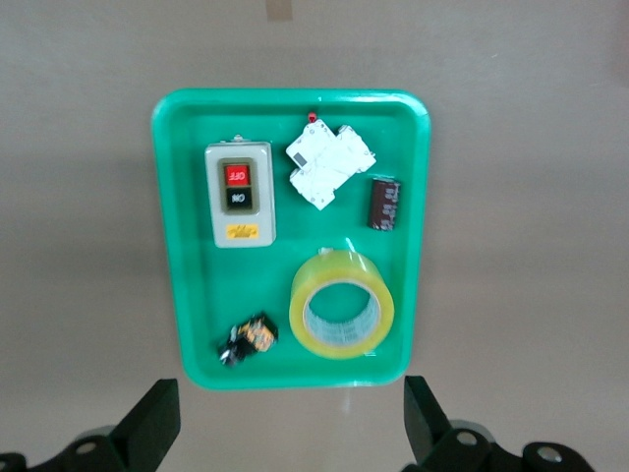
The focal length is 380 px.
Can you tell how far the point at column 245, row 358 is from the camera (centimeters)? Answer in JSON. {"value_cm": 44.0}
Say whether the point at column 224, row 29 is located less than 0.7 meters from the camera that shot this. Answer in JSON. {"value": true}
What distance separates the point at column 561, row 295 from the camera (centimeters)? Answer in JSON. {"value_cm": 46.4}
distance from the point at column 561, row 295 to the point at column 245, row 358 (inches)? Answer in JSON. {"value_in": 15.4}
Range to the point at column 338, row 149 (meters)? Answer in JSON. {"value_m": 0.360}
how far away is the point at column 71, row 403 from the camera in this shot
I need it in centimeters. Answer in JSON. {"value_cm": 47.7}
